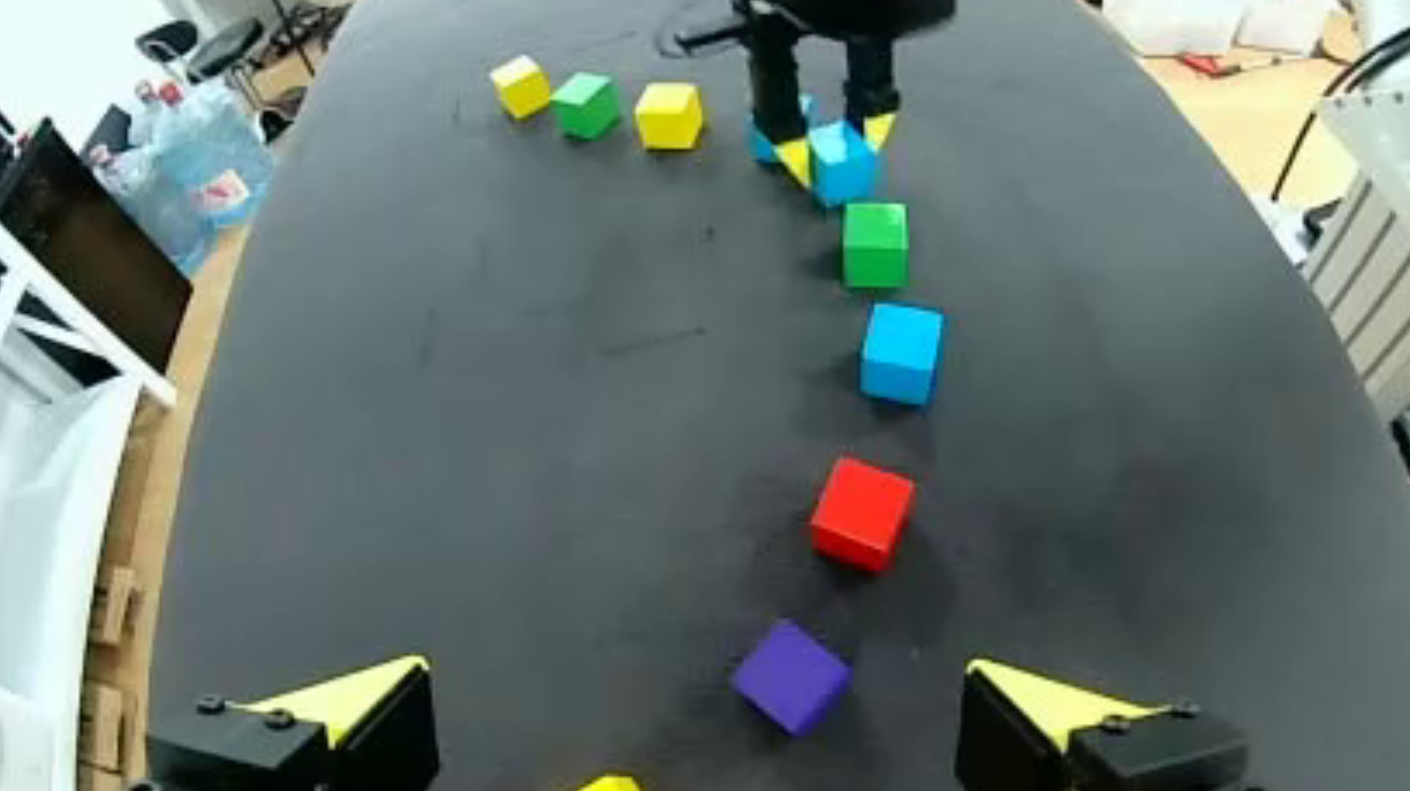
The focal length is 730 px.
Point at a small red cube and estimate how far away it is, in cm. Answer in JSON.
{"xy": [862, 502], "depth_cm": 26.4}
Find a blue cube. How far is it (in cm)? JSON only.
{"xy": [903, 340], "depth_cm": 29.7}
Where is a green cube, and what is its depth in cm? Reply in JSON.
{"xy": [872, 219], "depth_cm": 33.3}
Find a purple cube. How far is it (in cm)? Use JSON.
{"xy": [786, 675], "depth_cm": 23.6}
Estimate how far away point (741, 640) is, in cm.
27.4
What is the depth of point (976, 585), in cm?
26.6
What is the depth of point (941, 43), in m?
0.450
